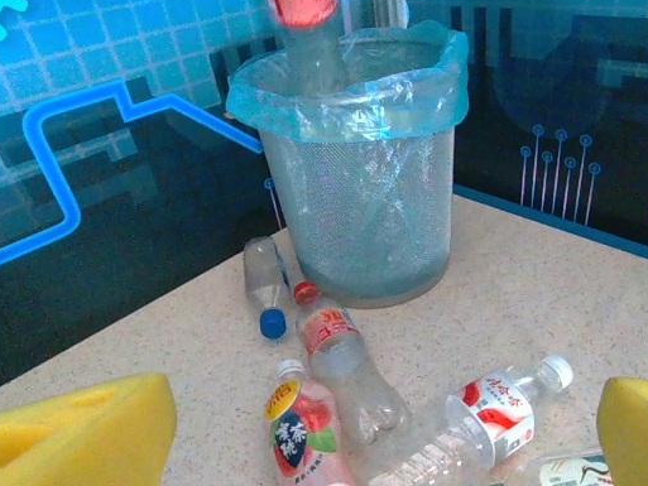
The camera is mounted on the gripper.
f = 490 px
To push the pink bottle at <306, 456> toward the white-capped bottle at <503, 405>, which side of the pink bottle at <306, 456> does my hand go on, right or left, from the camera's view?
left
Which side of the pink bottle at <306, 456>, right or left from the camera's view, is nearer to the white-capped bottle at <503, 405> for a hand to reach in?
right
